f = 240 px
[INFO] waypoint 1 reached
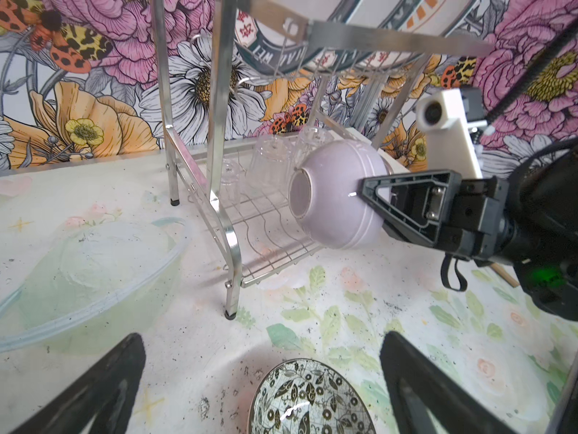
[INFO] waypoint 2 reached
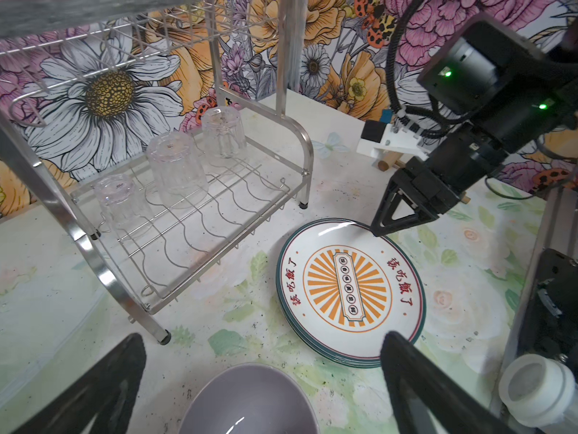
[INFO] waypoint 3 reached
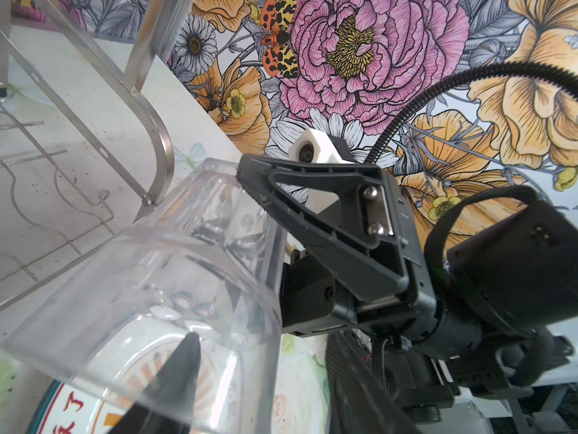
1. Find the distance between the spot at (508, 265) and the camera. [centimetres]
About 14.5 cm.
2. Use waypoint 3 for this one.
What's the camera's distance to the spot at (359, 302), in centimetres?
About 13.9 cm.
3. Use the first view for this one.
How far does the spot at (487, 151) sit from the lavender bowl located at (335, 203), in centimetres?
About 67.4 cm.
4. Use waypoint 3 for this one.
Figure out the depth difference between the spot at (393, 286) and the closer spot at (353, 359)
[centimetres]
About 2.7 cm.
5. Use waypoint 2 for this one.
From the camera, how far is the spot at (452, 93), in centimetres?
About 26.1 cm.
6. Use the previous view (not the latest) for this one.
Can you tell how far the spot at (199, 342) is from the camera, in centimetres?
About 31.6 cm.
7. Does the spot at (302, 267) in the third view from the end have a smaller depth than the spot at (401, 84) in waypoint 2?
Yes.
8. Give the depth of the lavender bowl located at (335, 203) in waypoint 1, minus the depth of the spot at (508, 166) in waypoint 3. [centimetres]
-27.7 cm.
